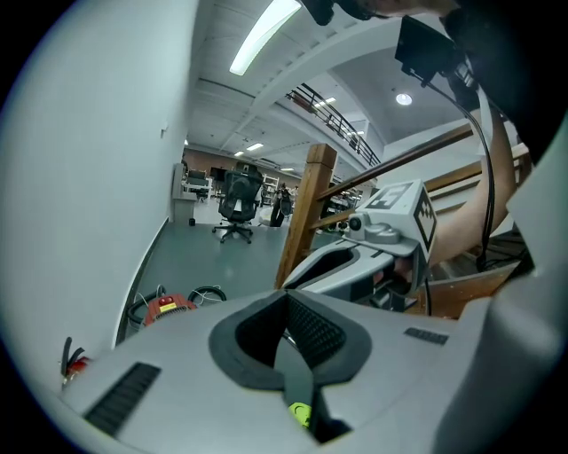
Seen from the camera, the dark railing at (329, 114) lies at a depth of 3.1 m.
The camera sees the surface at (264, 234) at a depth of 2.6 m.
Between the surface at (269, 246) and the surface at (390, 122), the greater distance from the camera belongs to the surface at (390, 122).
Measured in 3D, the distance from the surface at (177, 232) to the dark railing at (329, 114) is 4.6 m.
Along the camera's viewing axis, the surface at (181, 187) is 2.0 m out.
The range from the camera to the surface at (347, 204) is 4.9 m.
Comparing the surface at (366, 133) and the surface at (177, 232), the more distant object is the surface at (366, 133).
